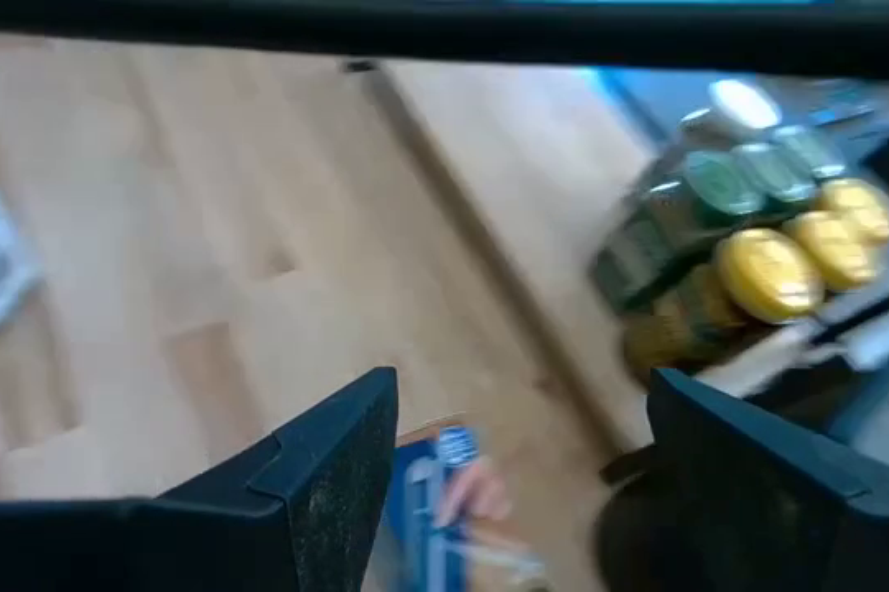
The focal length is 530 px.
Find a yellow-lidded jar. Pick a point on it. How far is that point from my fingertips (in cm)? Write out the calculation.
Where the fingertips would meet: at (527, 389), depth ≈ 10.9 cm
Yellow-lidded jar: at (822, 232), depth ≈ 28.9 cm
Forward = object depth - fingertip depth = 28.9 - 10.9 = 18.0 cm
Right of the fingertips ≈ 17.9 cm
Down from the fingertips ≈ -5.5 cm
Straight-line distance = √(forward² + right² + down²) = √(18.0² + 17.9² + (-5.5)²) = 26.0 cm
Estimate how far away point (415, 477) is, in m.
0.242
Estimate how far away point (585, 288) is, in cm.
35.8
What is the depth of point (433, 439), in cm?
25.5
